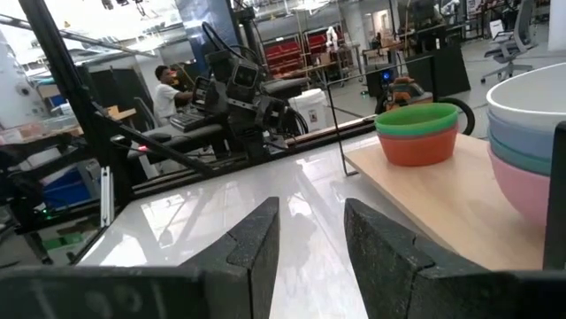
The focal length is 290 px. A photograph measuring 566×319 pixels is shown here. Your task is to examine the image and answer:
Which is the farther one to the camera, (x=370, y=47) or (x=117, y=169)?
(x=370, y=47)

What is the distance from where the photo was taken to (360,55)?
4.541 metres

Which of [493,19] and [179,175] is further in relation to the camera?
[493,19]

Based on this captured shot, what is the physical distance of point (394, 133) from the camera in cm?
41.1

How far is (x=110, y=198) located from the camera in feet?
2.148

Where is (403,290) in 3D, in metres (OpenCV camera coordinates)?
(0.026, 0.029, 0.064)

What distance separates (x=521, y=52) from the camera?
351.1 centimetres

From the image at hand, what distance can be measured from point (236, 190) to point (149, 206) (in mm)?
212

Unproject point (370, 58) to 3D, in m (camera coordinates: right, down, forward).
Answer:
(1.323, -1.576, 4.405)

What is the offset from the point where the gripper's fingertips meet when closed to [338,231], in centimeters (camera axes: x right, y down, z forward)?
(6.3, 7.8, 28.7)

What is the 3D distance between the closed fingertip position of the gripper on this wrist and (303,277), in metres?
0.253

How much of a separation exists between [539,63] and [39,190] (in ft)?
17.840

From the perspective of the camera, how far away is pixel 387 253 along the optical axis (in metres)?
0.071

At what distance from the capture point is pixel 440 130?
0.389 meters

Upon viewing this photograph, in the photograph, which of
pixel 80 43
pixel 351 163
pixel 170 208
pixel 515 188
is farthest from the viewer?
pixel 80 43

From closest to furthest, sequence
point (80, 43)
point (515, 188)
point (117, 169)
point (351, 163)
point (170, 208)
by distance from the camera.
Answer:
point (515, 188) < point (351, 163) < point (170, 208) < point (117, 169) < point (80, 43)

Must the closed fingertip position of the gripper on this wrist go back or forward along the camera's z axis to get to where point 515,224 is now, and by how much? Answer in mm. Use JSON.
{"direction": "forward", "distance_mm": 149}

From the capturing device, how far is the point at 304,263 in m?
0.355

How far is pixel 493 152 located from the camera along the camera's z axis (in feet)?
0.806

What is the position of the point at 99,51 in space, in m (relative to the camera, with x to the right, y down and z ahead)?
(-2.605, -1.533, 4.011)

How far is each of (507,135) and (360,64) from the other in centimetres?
474.8

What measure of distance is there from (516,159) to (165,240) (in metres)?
0.485

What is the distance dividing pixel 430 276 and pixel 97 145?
0.787 meters

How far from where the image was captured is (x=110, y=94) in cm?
315.5

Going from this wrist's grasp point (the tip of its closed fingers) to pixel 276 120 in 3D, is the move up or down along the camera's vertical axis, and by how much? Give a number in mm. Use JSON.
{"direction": "up", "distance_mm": 108}

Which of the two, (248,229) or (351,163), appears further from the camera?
(351,163)

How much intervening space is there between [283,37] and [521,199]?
4.656 m
